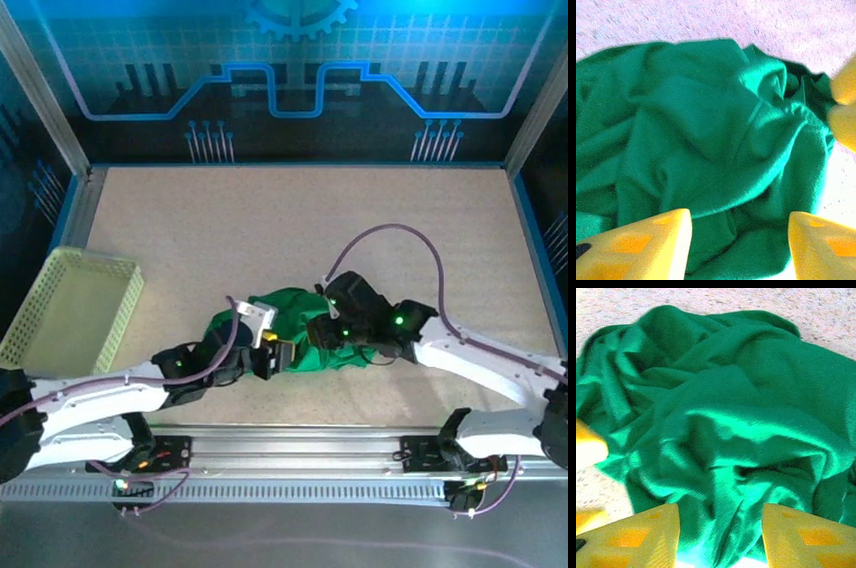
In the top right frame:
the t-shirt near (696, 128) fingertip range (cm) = 5.7
